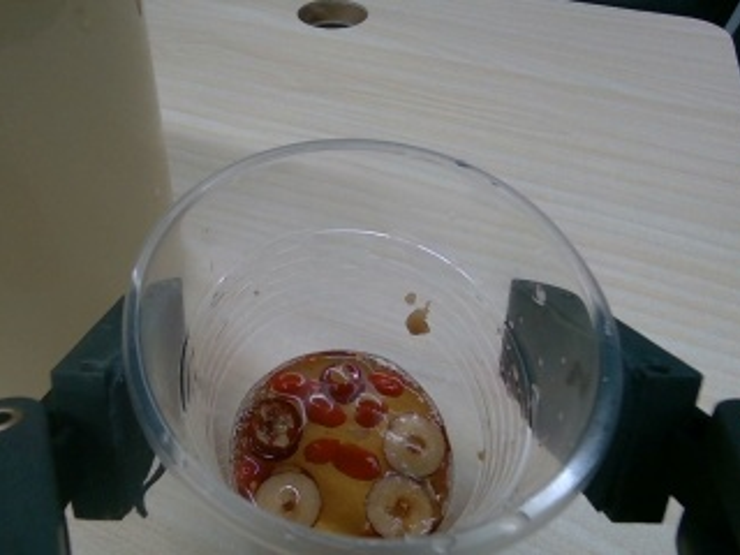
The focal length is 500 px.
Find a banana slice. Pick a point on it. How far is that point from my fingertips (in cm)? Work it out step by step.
Where the fingertips would meet: at (339, 306), depth ~ 11.2 cm
Banana slice: at (287, 493), depth ~ 8.9 cm
Forward = object depth - fingertip depth = 8.9 - 11.2 = -2.3 cm
Right of the fingertips ~ -1.1 cm
Down from the fingertips ~ 3.2 cm
Total distance = sqrt(forward**2 + right**2 + down**2) = sqrt((-2.3)**2 + (-1.1)**2 + 3.2**2) = 4.1 cm
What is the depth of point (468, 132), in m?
0.26
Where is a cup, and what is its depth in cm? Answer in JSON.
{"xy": [461, 304], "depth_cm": 12.1}
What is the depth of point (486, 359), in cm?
11.3
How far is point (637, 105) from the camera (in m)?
0.27
